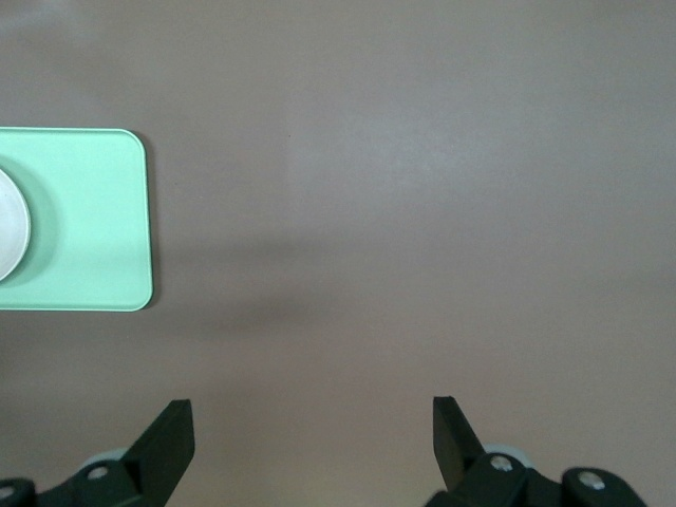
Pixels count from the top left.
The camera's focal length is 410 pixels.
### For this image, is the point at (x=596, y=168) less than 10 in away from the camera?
No

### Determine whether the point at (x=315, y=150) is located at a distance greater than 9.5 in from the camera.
Yes

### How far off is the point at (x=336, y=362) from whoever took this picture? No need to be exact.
25 in

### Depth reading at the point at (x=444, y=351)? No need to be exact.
25 in

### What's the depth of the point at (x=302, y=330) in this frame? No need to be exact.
25 in

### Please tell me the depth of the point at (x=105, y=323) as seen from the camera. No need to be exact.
25 in

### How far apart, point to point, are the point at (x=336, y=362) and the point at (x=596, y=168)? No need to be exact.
19 in

